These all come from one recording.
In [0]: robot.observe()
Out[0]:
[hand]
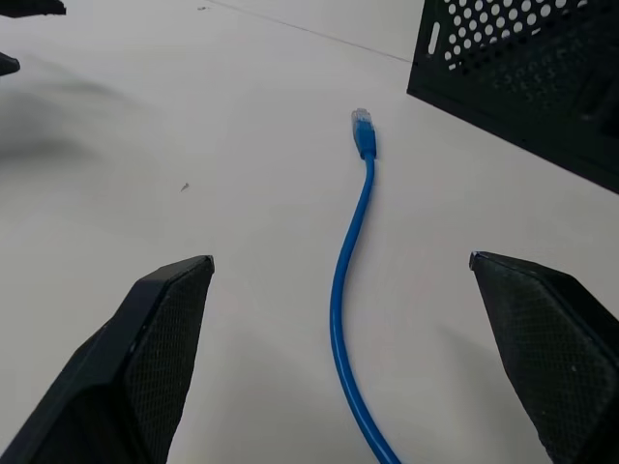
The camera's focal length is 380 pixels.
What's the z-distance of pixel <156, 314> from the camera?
68 mm
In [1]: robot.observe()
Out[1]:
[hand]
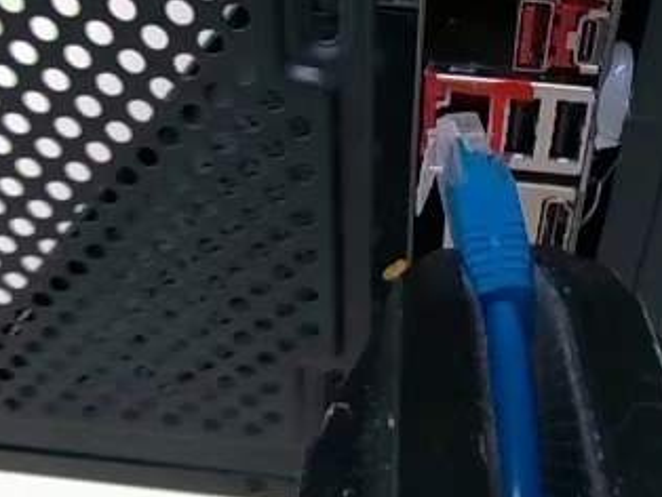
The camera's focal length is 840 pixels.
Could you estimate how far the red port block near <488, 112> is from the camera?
161 mm
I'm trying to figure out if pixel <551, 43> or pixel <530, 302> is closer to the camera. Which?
Pixel <530, 302>
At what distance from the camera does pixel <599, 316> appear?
72 mm
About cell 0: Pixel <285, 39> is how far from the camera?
350 mm
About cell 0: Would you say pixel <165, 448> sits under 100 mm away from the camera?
Yes
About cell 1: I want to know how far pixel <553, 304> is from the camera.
75 mm
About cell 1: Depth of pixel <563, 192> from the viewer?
171 mm
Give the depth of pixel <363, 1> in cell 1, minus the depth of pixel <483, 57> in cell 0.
-77 mm
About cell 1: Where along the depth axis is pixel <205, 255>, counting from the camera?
190 mm
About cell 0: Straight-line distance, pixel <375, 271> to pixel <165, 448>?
110 mm
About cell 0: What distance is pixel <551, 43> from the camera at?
193 mm
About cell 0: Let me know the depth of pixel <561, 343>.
67 mm
